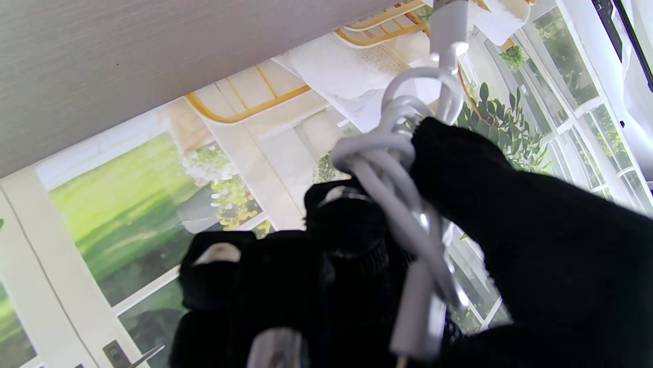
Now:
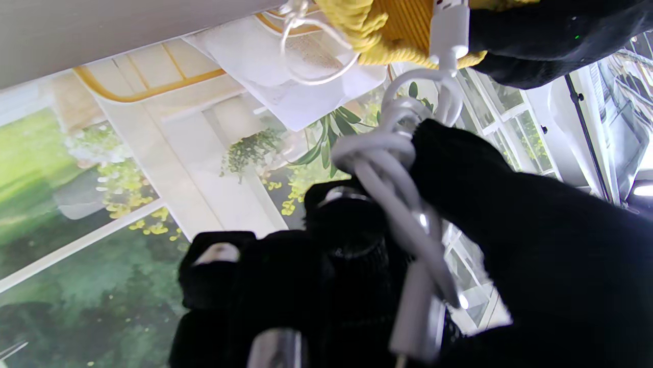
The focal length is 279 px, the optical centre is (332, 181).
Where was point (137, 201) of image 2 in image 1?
[244, 215]
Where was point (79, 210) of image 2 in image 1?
[198, 225]
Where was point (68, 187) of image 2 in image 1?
[187, 204]
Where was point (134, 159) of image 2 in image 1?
[240, 176]
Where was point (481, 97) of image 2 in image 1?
[553, 93]
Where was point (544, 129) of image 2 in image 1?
[621, 123]
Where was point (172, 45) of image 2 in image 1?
[263, 66]
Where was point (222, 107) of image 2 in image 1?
[309, 121]
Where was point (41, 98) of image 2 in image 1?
[160, 124]
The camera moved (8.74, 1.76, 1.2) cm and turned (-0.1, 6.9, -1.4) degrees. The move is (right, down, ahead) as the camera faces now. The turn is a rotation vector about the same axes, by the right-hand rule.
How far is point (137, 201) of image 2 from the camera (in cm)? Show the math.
In image 1: (244, 215)
Lens distortion: small
With the camera's turn undone = (244, 215) rotated by (0.1, -6.9, 1.4) degrees = (205, 213)
Parallax in x = 205 − 137 = 68 px
Pixels from centre = 205 − 332 = -127 px
Depth = (focal length × move right − pixels from centre × move ahead) ÷ parallax = (279 × 8.74 − (-127) × 1.2) ÷ 68 = (2438.46 − (-152.4)) ÷ 68 = 2590.86 ÷ 68 = 38.1 cm
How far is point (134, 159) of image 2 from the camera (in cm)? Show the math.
In image 1: (240, 176)
Lens distortion: small
With the camera's turn undone = (240, 176) rotated by (0.1, -6.9, 1.4) degrees = (201, 172)
Parallax in x = 201 − 134 = 67 px
Pixels from centre = 201 − 332 = -131 px
Depth = (focal length × move right − pixels from centre × move ahead) ÷ parallax = (279 × 8.74 − (-131) × 1.2) ÷ 67 = (2438.46 − (-157.2)) ÷ 67 = 2595.66 ÷ 67 = 38.7 cm
